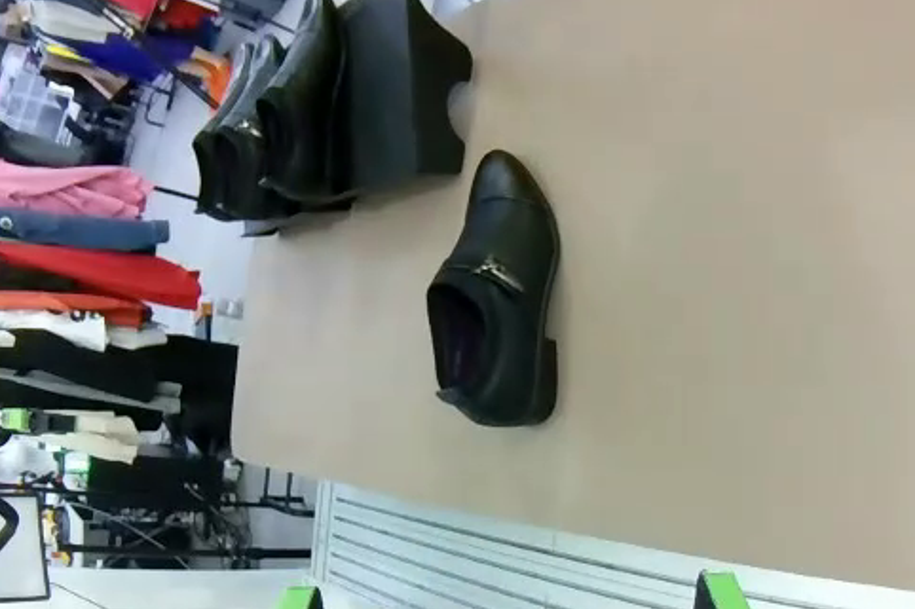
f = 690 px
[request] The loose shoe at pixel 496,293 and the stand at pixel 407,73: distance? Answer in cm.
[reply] 30.4 cm.
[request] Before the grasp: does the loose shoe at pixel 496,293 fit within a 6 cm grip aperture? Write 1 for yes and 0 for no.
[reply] 0
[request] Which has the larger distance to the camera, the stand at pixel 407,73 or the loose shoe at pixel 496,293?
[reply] The stand.
